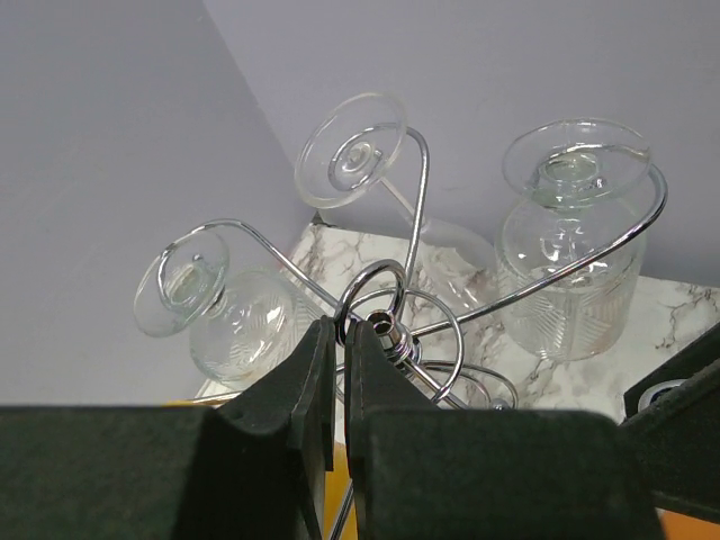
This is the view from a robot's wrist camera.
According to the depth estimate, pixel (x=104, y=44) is 43.6 centimetres from the camera.
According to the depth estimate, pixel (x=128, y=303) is 51.0 centimetres from the camera.
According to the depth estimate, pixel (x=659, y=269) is 50.2 centimetres from the camera.
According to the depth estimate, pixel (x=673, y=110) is 38.3 centimetres from the camera.
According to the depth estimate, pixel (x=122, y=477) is 3.1 centimetres from the camera.
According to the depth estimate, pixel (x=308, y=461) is 7.0 centimetres from the camera.
